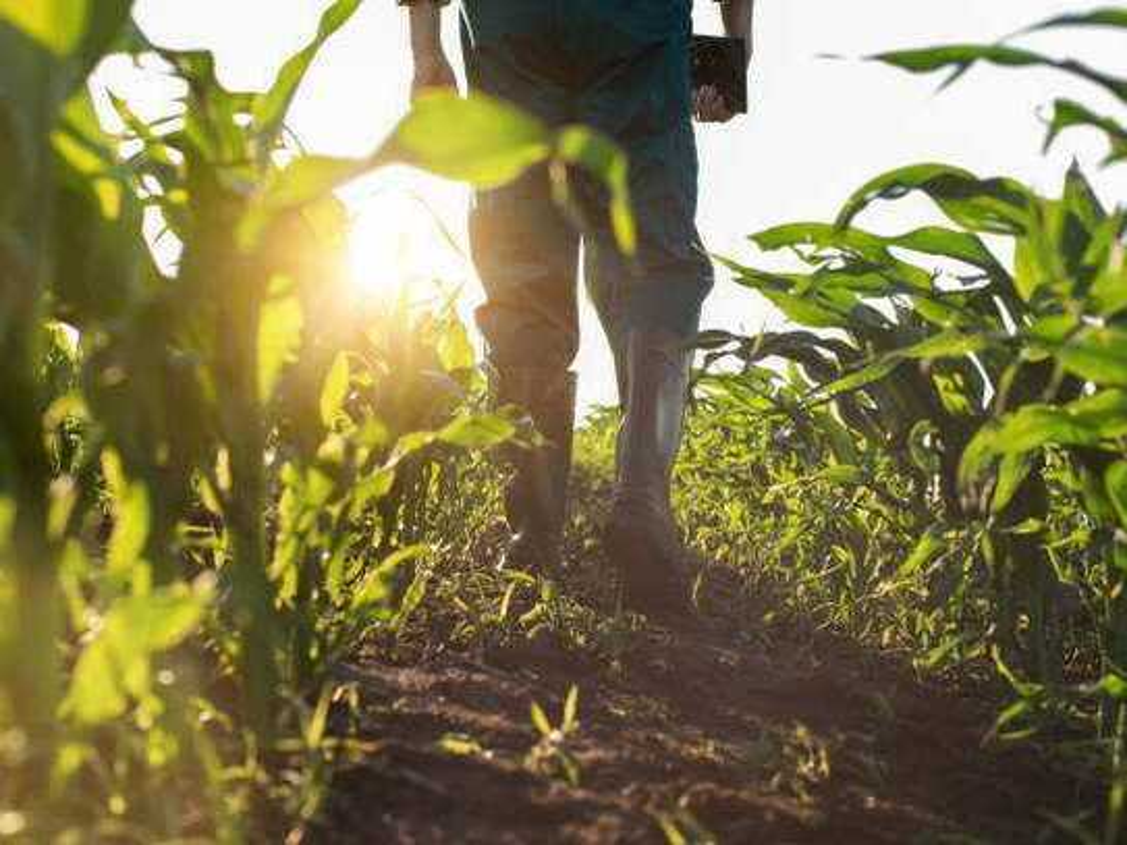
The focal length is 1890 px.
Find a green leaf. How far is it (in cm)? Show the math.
Pixel: (414, 142)
Edges: (248, 208), (542, 125)
Apparent size = sqrt((542 - 248)**2 + (208 - 125)**2) = 305 px
Actual size ~ 21.9 cm
Depth = focal length * actual size / apparent size = 1890 * 21.9 / 305 = 135.7 cm
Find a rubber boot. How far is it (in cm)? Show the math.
Pixel: (650, 478)
Edges: (650, 331), (654, 619)
Apparent size = sqrt((654 - 650)**2 + (619 - 331)**2) = 288 px
Actual size ~ 36.4 cm
Depth = focal length * actual size / apparent size = 1890 * 36.4 / 288 = 238.9 cm
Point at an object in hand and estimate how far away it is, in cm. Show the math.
Pixel: (723, 69)
Edges: (706, 36), (744, 113)
Apparent size = sqrt((744 - 706)**2 + (113 - 36)**2) = 86 px
Actual size ~ 12.6 cm
Depth = focal length * actual size / apparent size = 1890 * 12.6 / 86 = 276.9 cm
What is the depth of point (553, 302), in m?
2.583
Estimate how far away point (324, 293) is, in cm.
162.6
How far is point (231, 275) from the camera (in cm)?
152.0
